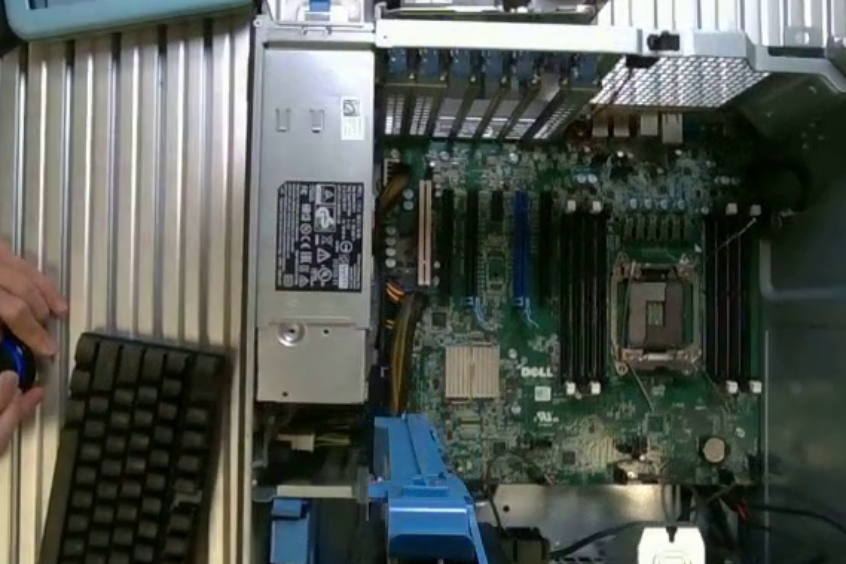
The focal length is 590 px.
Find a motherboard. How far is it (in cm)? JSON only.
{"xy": [583, 270], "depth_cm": 49.1}
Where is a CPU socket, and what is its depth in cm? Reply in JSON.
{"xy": [656, 307], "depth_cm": 49.2}
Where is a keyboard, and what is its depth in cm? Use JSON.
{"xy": [134, 456], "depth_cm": 46.4}
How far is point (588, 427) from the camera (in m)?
0.489
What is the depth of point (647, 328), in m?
0.491
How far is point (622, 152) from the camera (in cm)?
48.8
